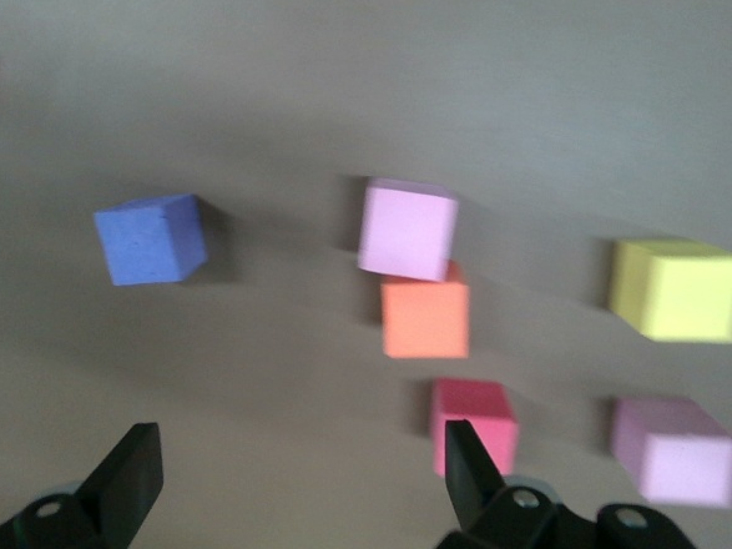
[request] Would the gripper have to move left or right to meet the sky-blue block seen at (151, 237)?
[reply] left
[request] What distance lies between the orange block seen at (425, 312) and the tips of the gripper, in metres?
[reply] 0.212 metres
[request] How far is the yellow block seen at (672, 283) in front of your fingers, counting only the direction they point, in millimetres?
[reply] 179 millimetres
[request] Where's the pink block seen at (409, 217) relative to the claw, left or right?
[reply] right
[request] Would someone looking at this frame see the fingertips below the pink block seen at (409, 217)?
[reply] yes
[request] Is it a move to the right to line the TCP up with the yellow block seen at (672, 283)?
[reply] yes
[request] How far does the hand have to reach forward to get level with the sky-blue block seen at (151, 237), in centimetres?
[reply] 21.2 centimetres
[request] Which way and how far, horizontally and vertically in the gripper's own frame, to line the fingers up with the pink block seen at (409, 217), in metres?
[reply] right by 0.065 metres; up by 0.062 metres
